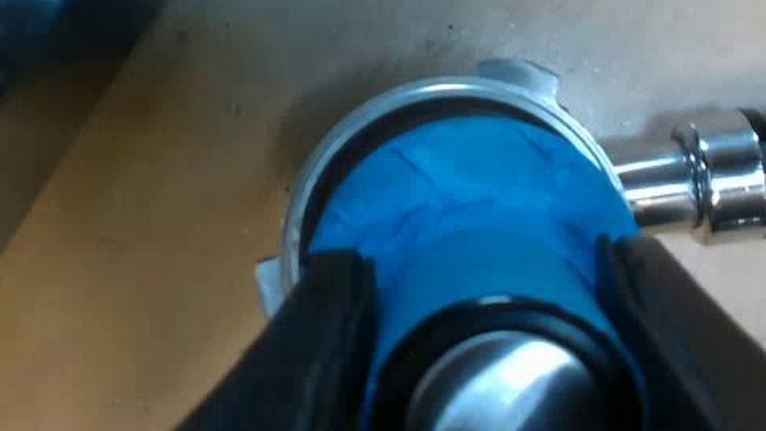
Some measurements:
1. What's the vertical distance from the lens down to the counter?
19.9 cm
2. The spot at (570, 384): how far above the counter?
11.8 cm
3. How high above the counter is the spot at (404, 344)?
11.4 cm
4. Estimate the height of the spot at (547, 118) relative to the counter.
5.1 cm
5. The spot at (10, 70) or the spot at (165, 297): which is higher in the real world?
The spot at (10, 70)
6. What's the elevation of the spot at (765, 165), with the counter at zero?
2.5 cm
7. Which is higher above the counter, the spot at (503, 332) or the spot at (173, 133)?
The spot at (503, 332)
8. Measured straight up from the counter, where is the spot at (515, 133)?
6.3 cm
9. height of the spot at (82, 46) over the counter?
3.9 cm
